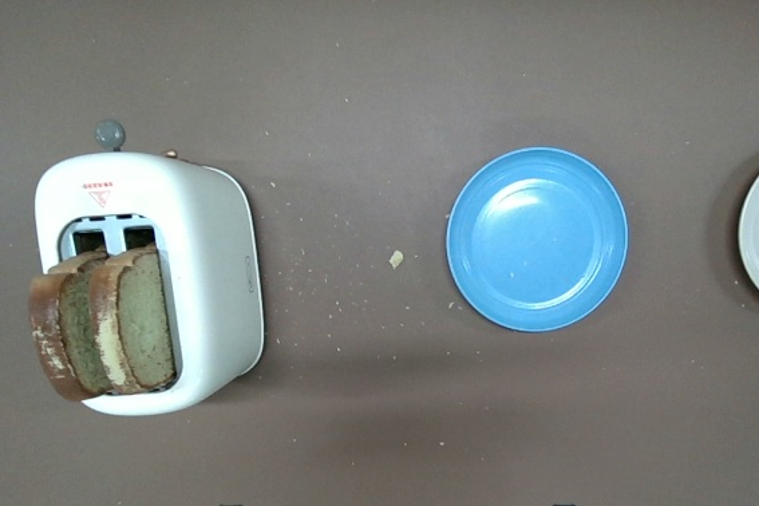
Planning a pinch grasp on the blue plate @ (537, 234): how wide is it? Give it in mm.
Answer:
198 millimeters.
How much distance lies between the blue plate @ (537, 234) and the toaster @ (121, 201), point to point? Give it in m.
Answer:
0.403 meters.
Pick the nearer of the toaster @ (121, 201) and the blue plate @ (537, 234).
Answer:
The toaster.
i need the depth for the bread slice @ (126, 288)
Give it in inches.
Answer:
14.8 inches.
